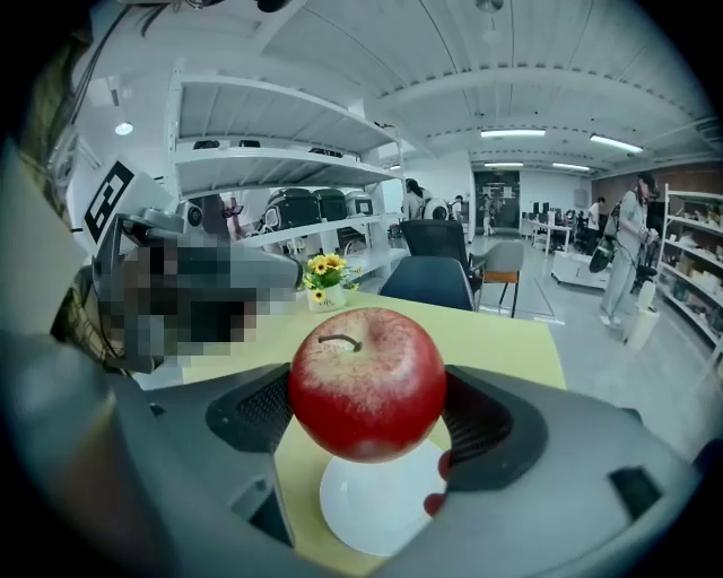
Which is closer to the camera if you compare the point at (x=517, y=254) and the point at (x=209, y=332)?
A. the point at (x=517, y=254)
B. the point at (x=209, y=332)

B

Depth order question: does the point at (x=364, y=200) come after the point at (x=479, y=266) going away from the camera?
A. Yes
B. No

A

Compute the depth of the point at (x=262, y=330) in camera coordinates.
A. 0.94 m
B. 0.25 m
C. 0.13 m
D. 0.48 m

D

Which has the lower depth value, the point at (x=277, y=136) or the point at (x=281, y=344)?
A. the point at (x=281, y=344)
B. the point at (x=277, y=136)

A

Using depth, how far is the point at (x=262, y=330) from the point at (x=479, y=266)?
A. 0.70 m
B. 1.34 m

B

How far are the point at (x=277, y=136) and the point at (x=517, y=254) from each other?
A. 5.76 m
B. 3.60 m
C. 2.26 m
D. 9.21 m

C

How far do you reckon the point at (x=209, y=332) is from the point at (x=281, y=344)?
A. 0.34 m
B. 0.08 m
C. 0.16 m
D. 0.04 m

A

